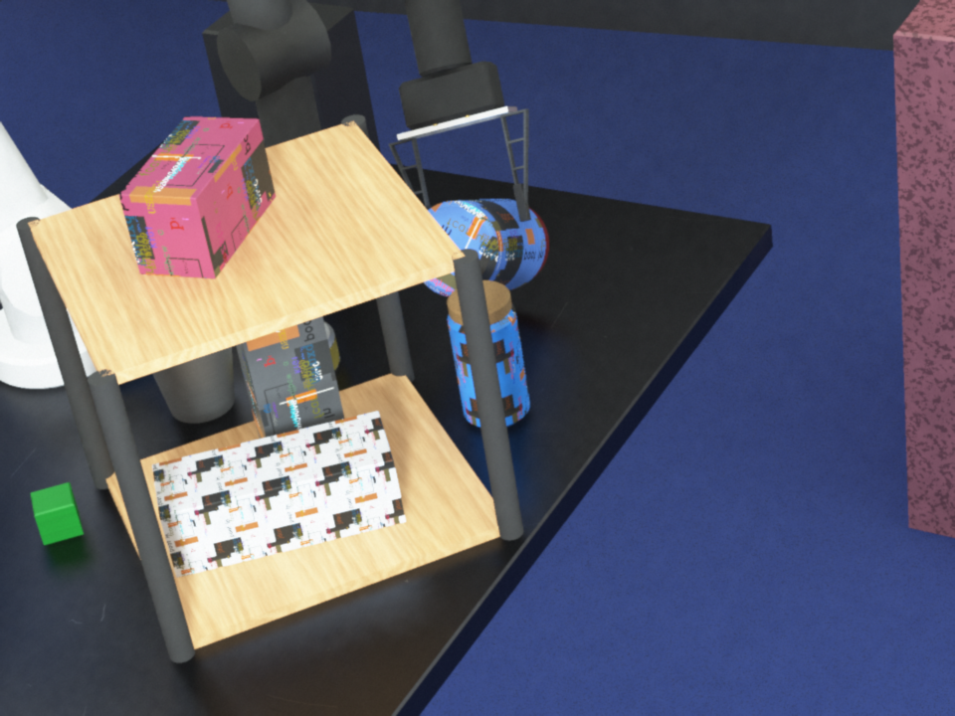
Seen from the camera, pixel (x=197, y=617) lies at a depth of 5.8 feet.
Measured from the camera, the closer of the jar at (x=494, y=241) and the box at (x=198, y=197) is the box.
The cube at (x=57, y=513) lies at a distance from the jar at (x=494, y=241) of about 1.5 feet.
